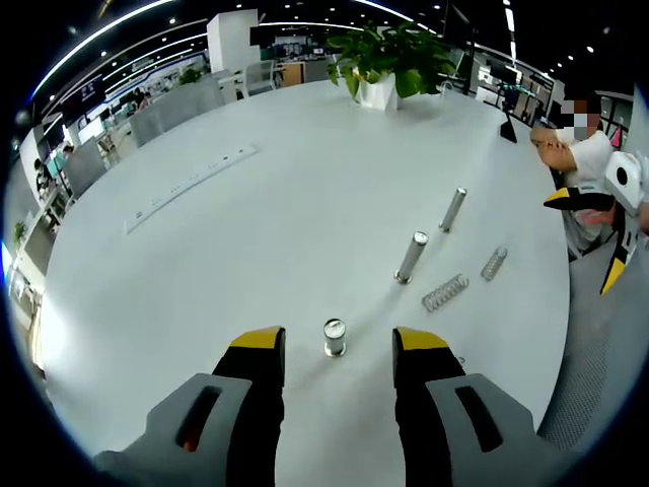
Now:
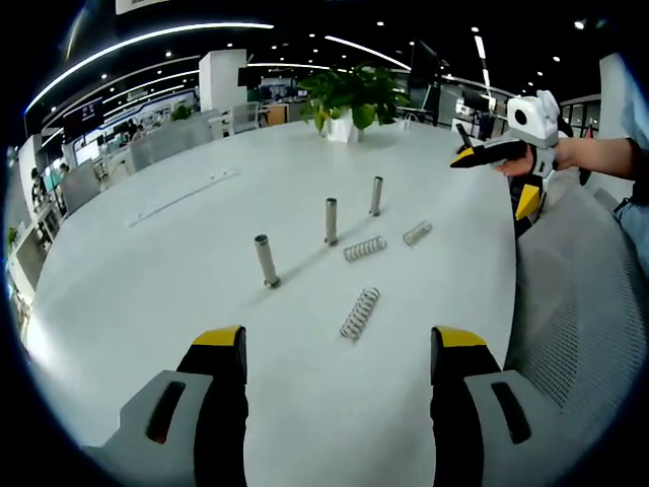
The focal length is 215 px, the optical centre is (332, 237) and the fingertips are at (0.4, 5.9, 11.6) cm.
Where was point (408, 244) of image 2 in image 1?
[487, 279]
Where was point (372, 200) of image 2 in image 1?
[447, 214]
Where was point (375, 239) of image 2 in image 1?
[456, 278]
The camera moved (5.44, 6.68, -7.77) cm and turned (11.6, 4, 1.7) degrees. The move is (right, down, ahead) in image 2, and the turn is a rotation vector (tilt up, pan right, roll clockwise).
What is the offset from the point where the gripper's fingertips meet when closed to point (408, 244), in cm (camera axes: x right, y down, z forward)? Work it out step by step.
Match in image 1: (487, 279)
Lens distortion: too large to triangulate
Estimated depth: about 25.9 cm
Right of the camera: about 9.5 cm
Down from the camera: about 0.8 cm
From the fingertips = (right, down, depth) - fingertips = (9.5, 0.8, 25.9) - (0.4, 5.9, 11.6) = (9.1, -5.1, 14.3) cm
Is that point where the fingertips would close? no
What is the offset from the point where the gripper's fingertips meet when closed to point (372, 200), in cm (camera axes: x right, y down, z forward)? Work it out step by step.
Match in image 1: (447, 214)
Lens distortion: too large to triangulate
Estimated depth: about 30.0 cm
Right of the camera: about 5.7 cm
Down from the camera: about -5.3 cm
From the fingertips = (right, down, depth) - fingertips = (5.7, -5.3, 30.0) - (0.4, 5.9, 11.6) = (5.3, -11.2, 18.4) cm
Is that point where the fingertips would close? no
